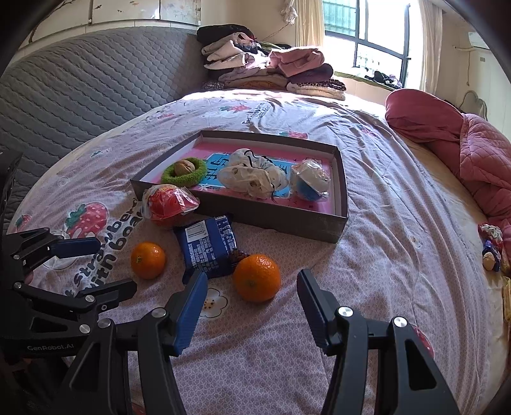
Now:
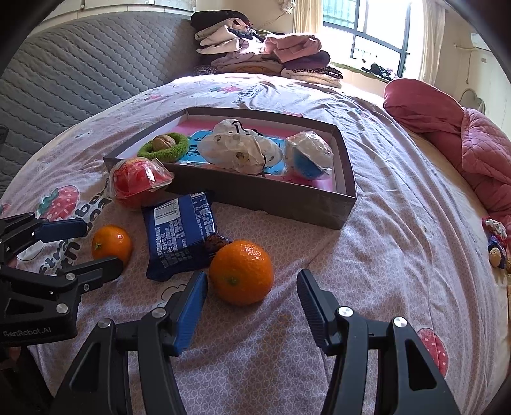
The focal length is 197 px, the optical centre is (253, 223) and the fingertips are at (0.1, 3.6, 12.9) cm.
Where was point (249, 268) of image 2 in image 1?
[263, 274]
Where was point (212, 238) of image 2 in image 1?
[234, 252]
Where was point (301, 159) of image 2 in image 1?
[303, 185]
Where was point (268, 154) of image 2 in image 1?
[276, 181]
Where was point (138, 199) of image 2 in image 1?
[171, 220]
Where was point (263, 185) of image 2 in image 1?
[272, 209]
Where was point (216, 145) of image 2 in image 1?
[233, 176]
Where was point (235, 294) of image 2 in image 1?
[252, 293]
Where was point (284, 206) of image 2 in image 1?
[289, 225]
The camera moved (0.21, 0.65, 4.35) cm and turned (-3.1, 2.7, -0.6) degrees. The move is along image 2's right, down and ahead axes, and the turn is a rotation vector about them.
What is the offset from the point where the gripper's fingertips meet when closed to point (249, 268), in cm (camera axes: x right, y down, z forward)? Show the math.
Same point in image 1: (263, 274)
Lens distortion: small
Corrected for the turn = (263, 274) rotated by (3.1, -2.7, 0.6) degrees = (253, 263)
Shift in y = 263 - 268 = -5 px, too small to triangulate
Depth by eye: about 10.9 cm
Right of the camera = (x - centre x) * depth / focal length = (249 - 253) * 10.9 / 197 = -0.2 cm
Down from the camera = (y - centre y) * depth / focal length = (268 - 223) * 10.9 / 197 = 2.5 cm
From the fingertips = (right, down, depth) - fingertips = (-0.2, 2.5, 10.9) - (0.1, 3.6, 12.9) = (-0.3, -1.1, -2.0) cm
Would the fingertips close on that exact spot? maybe
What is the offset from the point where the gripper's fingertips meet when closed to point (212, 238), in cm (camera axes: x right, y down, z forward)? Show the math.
Same point in image 1: (234, 252)
Lens distortion: small
Corrected for the turn = (234, 252) rotated by (3.1, -2.7, 0.6) degrees = (224, 241)
Shift in x = 224 - 212 = 12 px
Pixels from centre = 224 - 253 = -29 px
Depth = (focal length * move right - pixels from centre * move ahead) / shift = (197 * 0.21 - (-29) * 4.35) / 12 = (41.37 - (-126.15)) / 12 = 167.52 / 12 = 14.0 cm
Right of the camera = (x - centre x) * depth / focal length = (212 - 253) * 14.0 / 197 = -2.9 cm
Down from the camera = (y - centre y) * depth / focal length = (238 - 223) * 14.0 / 197 = 1.1 cm
From the fingertips = (right, down, depth) - fingertips = (-2.9, 1.1, 14.0) - (0.1, 3.6, 12.9) = (-3.0, -2.5, 1.1) cm
Would the fingertips close on that exact spot? no
